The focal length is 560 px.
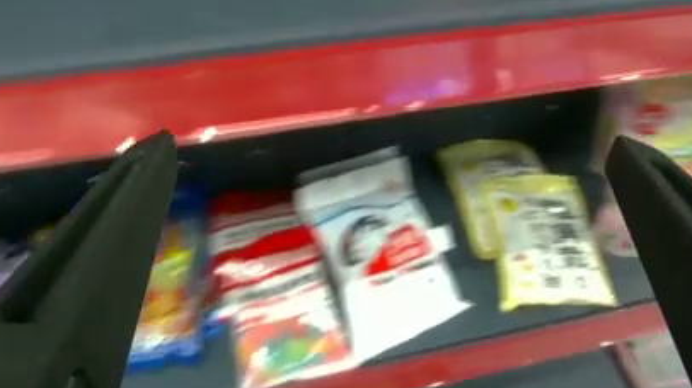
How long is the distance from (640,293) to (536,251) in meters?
0.13

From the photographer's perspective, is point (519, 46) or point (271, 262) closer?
point (519, 46)

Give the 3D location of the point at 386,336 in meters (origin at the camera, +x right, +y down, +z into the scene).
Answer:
(0.044, 0.157, 0.622)

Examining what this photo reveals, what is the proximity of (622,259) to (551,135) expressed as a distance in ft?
0.72

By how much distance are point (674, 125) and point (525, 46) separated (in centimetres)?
40.2

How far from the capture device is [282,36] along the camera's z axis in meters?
0.29

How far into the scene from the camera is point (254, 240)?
26.54 inches

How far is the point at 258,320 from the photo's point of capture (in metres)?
0.62

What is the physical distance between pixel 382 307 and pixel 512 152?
1.055ft

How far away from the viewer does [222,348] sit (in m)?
0.61

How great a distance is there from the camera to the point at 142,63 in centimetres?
28.0

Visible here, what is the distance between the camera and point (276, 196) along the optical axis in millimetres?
760

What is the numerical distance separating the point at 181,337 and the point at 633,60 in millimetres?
498

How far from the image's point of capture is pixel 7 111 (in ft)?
0.89

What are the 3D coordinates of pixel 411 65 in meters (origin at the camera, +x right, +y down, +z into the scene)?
(0.035, -0.069, 0.299)

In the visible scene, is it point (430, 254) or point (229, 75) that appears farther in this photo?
point (430, 254)

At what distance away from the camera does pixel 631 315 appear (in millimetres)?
667

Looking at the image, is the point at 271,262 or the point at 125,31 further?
the point at 271,262

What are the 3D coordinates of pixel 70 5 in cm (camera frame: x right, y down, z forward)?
(-15.8, -10.8, 31.9)

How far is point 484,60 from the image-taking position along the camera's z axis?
0.999ft

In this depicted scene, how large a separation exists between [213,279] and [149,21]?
397 millimetres
